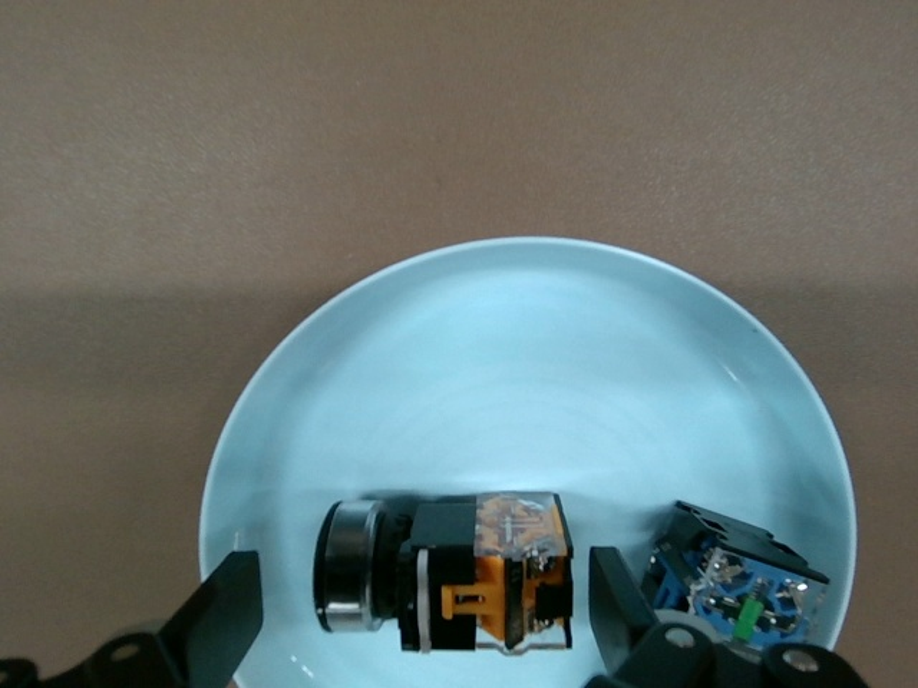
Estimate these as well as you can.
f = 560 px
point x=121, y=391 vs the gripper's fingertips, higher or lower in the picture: Higher.
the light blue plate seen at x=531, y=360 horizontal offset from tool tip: Right: 30 millimetres.
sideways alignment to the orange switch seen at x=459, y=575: Right: 9 millimetres.
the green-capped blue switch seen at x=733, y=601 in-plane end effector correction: Right: 82 millimetres, then down: 3 millimetres.
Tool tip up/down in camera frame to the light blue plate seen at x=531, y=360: Up.
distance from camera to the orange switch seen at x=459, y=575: 138 millimetres.
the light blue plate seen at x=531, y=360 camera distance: 164 millimetres.
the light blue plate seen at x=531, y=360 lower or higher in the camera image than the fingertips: Higher.
